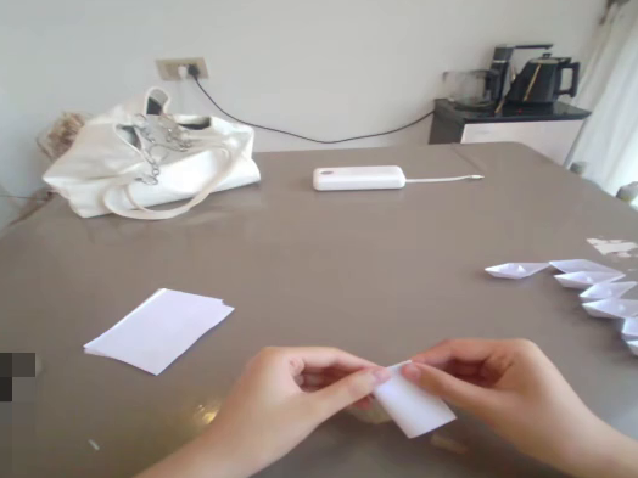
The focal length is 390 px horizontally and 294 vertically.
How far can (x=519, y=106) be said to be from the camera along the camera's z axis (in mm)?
1289

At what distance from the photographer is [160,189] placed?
0.600 meters

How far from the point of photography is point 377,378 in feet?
0.748

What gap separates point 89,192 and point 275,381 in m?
0.503

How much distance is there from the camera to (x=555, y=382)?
20.7cm

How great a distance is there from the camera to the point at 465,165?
28.14 inches

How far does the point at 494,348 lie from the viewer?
0.741 ft

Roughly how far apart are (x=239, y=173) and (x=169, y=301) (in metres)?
0.341

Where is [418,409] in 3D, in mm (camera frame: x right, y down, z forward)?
(59, 135, 219)

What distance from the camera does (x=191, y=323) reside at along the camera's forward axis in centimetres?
36.1

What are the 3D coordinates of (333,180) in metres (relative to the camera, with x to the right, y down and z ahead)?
(0.025, -0.124, 0.642)

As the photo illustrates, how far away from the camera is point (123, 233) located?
0.592 metres

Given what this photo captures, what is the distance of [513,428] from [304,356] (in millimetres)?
126

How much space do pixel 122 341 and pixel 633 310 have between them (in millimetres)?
462

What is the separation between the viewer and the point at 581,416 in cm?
19.4

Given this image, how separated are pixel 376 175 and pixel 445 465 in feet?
1.740

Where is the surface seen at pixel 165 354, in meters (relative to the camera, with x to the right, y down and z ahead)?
(-0.132, 0.132, 0.325)
